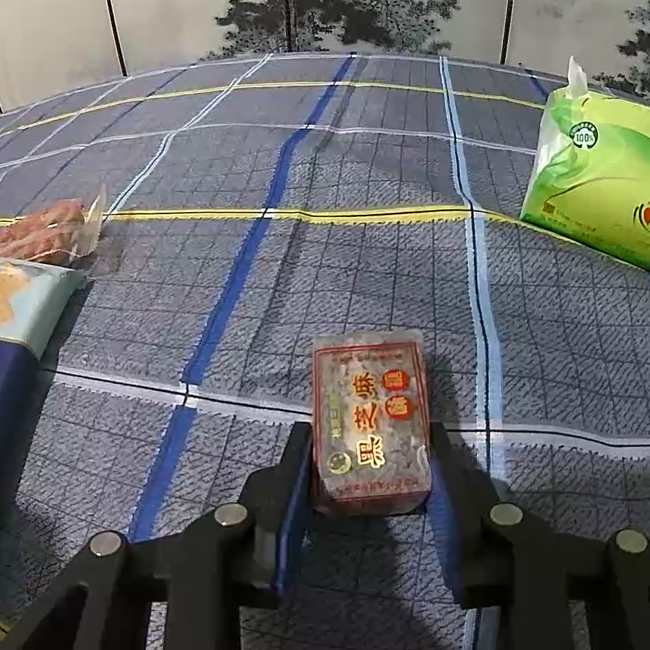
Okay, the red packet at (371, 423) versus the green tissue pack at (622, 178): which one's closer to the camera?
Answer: Going with the red packet.
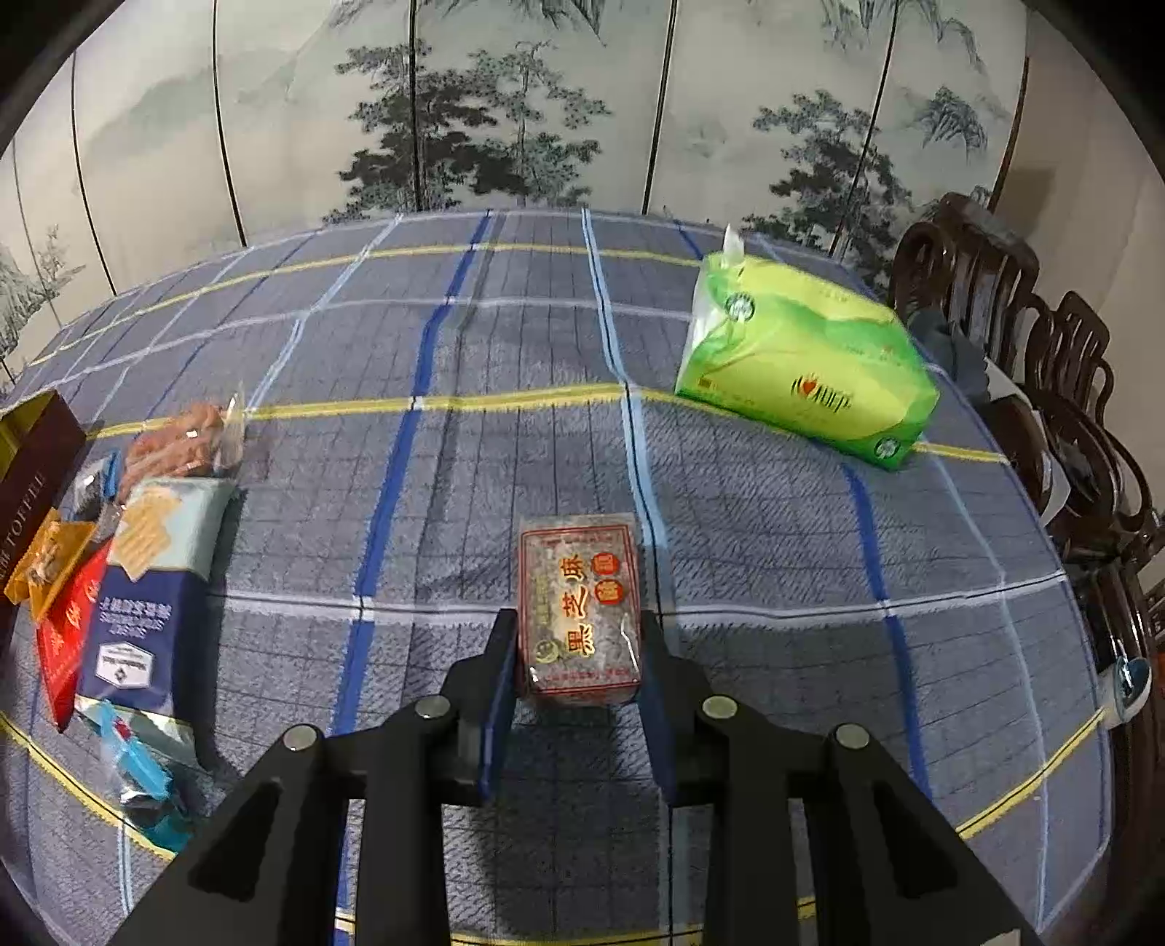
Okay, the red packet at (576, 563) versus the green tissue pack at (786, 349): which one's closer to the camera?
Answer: Going with the red packet.
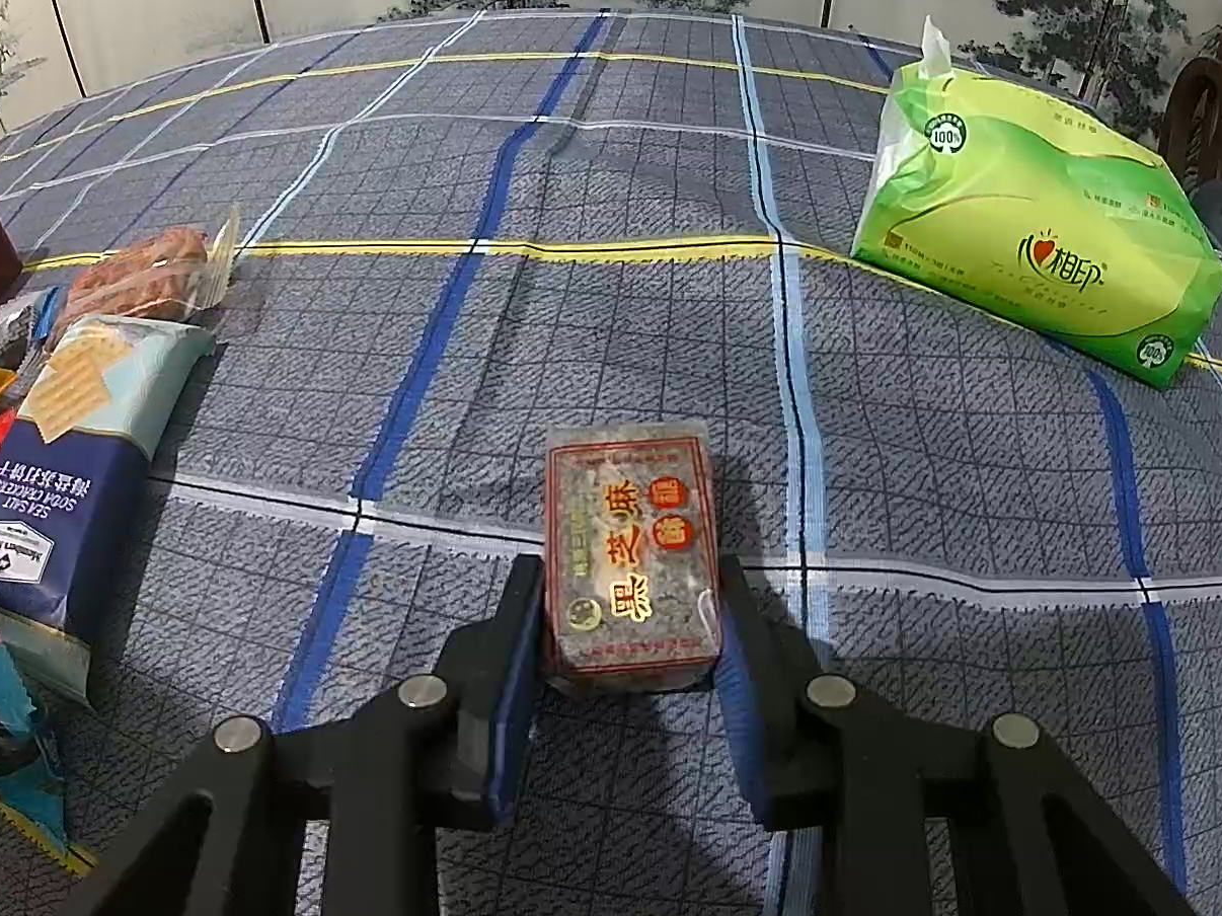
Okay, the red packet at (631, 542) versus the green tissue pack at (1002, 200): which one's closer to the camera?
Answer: Going with the red packet.
